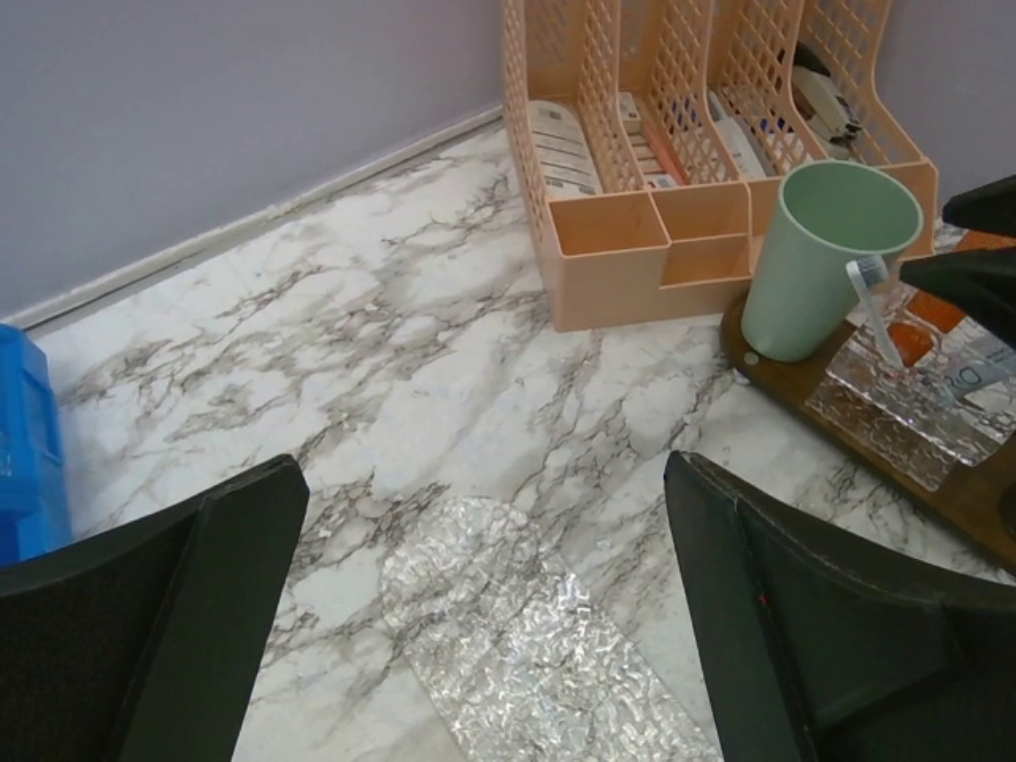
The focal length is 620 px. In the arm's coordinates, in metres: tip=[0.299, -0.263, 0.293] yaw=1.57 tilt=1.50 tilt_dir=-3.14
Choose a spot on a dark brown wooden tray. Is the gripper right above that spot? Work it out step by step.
Dark brown wooden tray: pixel (975, 500)
Going straight down, the gripper lands at: (502, 688)
Error right in the picture ≈ 0.317 m
Error up in the picture ≈ 0.105 m
Picture right, in the arm's axes = (cos(yaw), sin(yaw)) = (cos(1.57), sin(1.57)) = (0.001, 1.000)
Picture up, in the arm's axes = (-sin(yaw), cos(yaw)) = (-1.000, 0.001)
Move = error right * picture right + error up * picture up = 0.317 * (0.001, 1.000) + 0.105 * (-1.000, 0.001) = (-0.105, 0.317) m
New position = tip + move = (0.299, -0.263) + (-0.105, 0.317) = (0.194, 0.054) m
Distance to move = sqrt((-0.105)^2 + 0.317^2) = 0.334 m
Lined up (within 0.02 m)? 0.334 >= 0.02, so no
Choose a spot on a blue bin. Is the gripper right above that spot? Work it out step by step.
Blue bin: pixel (34, 492)
Going straight down, the gripper lands at: (502, 688)
Error right in the picture ≈ -0.291 m
Error up in the picture ≈ 0.102 m
Picture right, in the arm's axes = (cos(yaw), sin(yaw)) = (cos(1.57), sin(1.57)) = (0.001, 1.000)
Picture up, in the arm's axes = (-sin(yaw), cos(yaw)) = (-1.000, 0.001)
Move = error right * picture right + error up * picture up = -0.291 * (0.001, 1.000) + 0.102 * (-1.000, 0.001) = (-0.102, -0.291) m
New position = tip + move = (0.299, -0.263) + (-0.102, -0.291) = (0.197, -0.554) m
Distance to move = sqrt((-0.102)^2 + (-0.291)^2) = 0.308 m
Lined up (within 0.02 m)? 0.308 >= 0.02, so no
